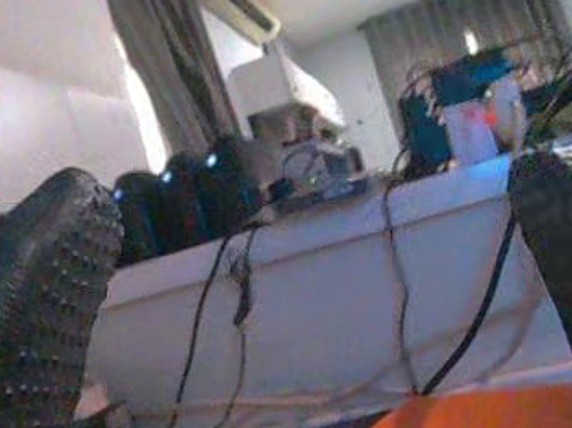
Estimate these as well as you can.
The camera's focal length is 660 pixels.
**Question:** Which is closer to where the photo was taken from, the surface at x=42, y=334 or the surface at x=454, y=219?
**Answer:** That's the surface at x=42, y=334.

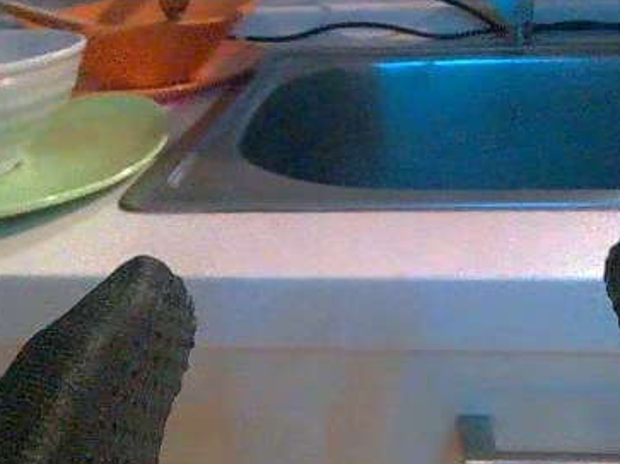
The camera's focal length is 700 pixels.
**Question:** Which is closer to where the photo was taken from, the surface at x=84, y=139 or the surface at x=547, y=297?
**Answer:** That's the surface at x=547, y=297.

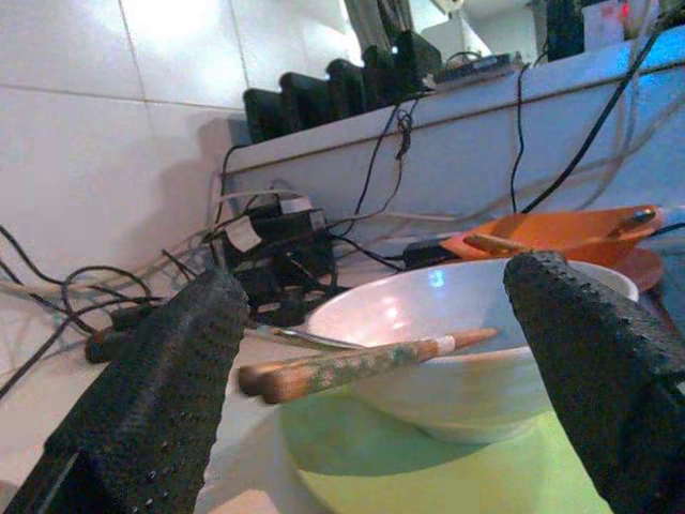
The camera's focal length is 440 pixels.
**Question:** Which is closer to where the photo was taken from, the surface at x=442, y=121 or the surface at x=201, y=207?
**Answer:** That's the surface at x=442, y=121.

